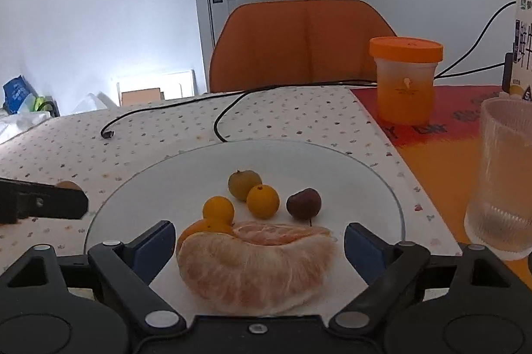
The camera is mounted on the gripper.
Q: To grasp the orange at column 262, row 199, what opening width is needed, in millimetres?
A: 25 millimetres
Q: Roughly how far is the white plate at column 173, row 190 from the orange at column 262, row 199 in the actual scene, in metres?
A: 0.078 metres
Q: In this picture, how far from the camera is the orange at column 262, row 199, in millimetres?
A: 242 millimetres
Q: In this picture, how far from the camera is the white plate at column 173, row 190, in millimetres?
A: 264 millimetres
